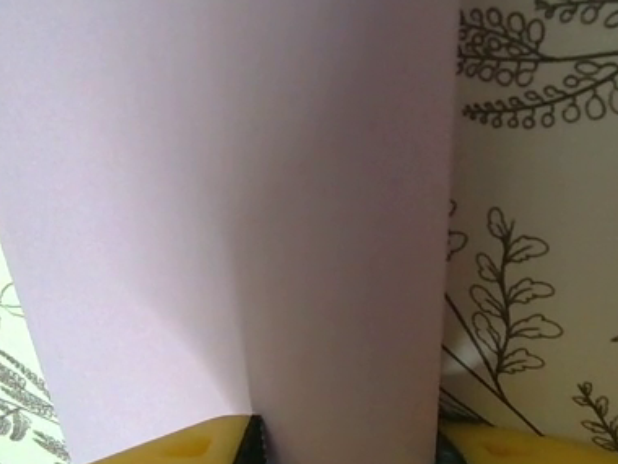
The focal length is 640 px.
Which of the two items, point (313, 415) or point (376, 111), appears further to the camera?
point (313, 415)

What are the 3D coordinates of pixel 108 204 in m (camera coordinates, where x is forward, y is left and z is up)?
(0.101, 0.031, 0.004)

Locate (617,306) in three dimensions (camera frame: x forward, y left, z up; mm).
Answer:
(66, -33, -8)

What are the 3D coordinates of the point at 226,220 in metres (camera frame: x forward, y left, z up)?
(0.087, 0.011, 0.002)

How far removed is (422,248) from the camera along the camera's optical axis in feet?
0.243

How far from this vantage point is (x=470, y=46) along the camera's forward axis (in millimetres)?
61

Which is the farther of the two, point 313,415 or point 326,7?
point 313,415

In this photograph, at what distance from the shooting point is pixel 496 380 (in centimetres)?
8.0

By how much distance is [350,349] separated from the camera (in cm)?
8.4

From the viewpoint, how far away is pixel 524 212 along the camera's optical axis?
0.219 feet

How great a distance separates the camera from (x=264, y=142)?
78mm

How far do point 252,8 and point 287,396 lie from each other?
54 millimetres

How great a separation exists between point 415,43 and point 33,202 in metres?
0.077

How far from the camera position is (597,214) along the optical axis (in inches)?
2.47

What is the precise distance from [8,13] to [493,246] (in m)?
0.075

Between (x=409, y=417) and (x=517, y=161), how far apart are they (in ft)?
0.128

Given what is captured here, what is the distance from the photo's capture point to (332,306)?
0.269ft

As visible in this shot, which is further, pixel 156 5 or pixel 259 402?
pixel 259 402

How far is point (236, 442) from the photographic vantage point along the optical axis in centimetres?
8.3

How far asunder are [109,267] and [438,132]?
65 millimetres

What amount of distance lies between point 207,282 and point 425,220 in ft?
0.122
